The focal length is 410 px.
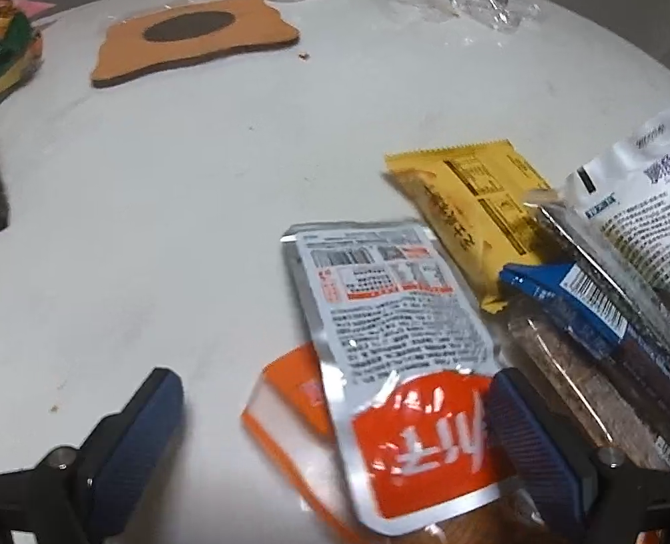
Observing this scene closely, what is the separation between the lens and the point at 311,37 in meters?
0.332

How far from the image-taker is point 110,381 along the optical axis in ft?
0.439

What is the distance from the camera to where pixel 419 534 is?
0.100 metres

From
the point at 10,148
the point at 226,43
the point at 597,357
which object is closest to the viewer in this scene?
the point at 597,357

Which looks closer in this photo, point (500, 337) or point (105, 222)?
point (500, 337)

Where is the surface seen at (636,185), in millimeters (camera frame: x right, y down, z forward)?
(158, -44, 168)

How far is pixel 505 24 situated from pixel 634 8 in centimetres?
160.2

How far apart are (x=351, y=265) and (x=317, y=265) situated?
0.013m

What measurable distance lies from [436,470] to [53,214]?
218 millimetres

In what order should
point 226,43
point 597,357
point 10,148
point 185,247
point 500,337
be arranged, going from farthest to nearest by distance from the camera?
1. point 226,43
2. point 10,148
3. point 185,247
4. point 500,337
5. point 597,357

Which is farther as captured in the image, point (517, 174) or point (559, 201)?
point (517, 174)

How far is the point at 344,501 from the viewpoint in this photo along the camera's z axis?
11.5cm

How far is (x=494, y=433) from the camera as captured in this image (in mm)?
113

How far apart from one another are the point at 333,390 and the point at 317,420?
0.013 meters

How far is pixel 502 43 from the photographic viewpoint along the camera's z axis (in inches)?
14.33

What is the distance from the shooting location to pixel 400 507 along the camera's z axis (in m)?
0.101

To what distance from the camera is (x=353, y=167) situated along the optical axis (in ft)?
0.696

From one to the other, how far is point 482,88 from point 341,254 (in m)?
0.219

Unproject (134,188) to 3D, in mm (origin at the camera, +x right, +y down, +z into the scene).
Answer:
(-107, -44, 197)

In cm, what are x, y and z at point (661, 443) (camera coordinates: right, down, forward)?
(11.6, 6.3, 10.2)

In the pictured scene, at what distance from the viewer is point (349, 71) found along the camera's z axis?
0.287 meters

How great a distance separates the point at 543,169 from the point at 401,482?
204 millimetres
